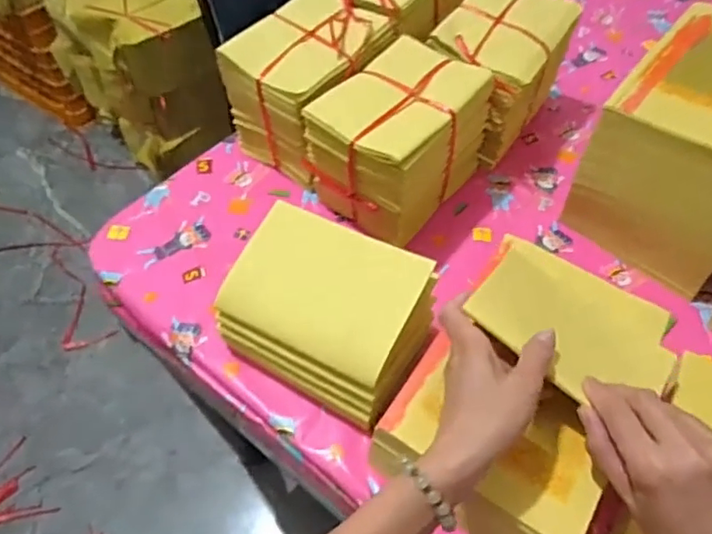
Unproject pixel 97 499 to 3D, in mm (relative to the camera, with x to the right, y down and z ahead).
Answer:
(-529, 477, 1177)

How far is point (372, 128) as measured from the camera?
52.6 centimetres

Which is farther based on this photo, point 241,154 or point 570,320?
point 241,154

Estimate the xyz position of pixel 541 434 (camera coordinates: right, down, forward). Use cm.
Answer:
(14.2, 12.8, 42.1)

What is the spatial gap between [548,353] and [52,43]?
1.653 metres

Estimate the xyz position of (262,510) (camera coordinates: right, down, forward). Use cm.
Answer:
(-19.3, 50.6, 117.5)

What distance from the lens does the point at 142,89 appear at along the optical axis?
1.384 m

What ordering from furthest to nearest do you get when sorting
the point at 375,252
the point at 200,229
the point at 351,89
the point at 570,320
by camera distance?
the point at 200,229 → the point at 351,89 → the point at 375,252 → the point at 570,320

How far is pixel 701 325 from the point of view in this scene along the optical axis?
0.546m

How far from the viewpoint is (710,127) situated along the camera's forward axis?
0.480m

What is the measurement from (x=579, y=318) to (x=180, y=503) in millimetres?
1032

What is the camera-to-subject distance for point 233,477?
3.995 ft

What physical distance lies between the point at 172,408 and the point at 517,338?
1052 mm

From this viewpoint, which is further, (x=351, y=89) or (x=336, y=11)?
(x=336, y=11)

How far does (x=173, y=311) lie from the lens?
0.572m

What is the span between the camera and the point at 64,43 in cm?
155.8

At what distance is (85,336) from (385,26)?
1.110m

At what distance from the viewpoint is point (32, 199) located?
5.366ft

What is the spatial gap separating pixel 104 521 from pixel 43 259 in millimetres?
684

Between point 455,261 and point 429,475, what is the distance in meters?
0.300

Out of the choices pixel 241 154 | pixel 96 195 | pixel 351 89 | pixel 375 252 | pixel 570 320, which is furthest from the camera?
pixel 96 195

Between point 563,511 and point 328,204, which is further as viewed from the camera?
point 328,204

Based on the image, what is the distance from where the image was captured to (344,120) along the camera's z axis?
21.01 inches
